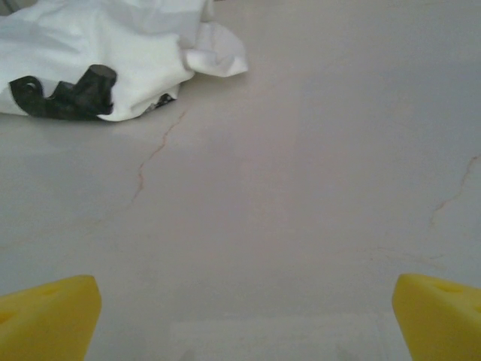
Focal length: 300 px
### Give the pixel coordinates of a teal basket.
No teal basket visible.

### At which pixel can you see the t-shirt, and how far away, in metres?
[113, 53], 0.227 m

